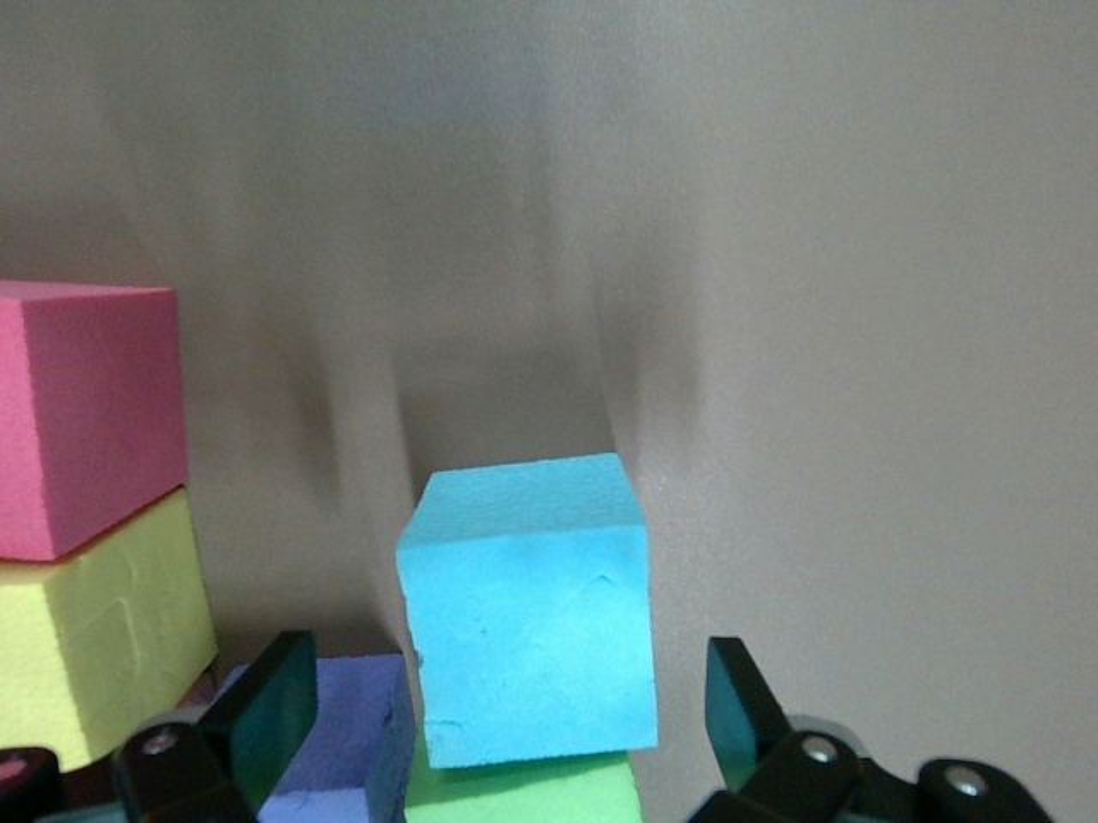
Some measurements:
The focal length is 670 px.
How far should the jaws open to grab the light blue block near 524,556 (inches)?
The width across the light blue block near 524,556 works out to 2.2in.
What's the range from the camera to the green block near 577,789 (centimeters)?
Along the camera's viewing axis, the green block near 577,789 is 16.4cm out.
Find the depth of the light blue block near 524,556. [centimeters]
The distance from the camera to the light blue block near 524,556 is 15.1cm.
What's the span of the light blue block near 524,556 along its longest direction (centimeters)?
The span of the light blue block near 524,556 along its longest direction is 7.9cm.
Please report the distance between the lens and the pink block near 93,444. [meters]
From where the picture was taken, the pink block near 93,444 is about 0.162m away.
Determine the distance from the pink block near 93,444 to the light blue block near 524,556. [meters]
The Euclidean distance from the pink block near 93,444 to the light blue block near 524,556 measures 0.110m.
